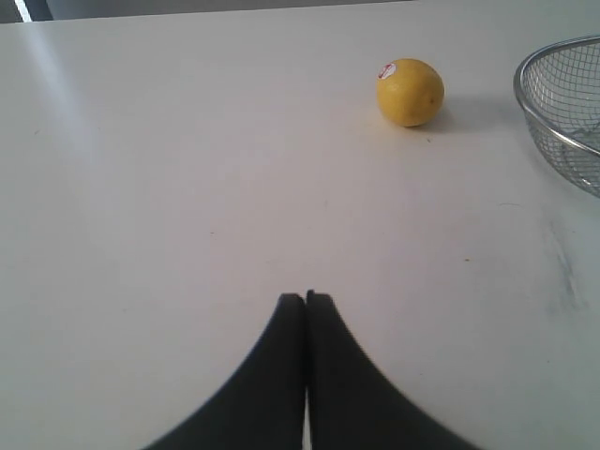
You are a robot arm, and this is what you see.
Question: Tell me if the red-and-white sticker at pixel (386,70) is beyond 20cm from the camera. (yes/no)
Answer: yes

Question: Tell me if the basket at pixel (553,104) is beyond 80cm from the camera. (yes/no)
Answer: no

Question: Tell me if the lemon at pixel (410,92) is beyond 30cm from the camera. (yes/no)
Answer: yes

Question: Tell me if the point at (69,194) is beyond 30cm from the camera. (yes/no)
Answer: yes

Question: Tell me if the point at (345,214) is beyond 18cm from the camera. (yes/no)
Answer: yes

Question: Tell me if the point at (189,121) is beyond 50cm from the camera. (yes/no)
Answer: no

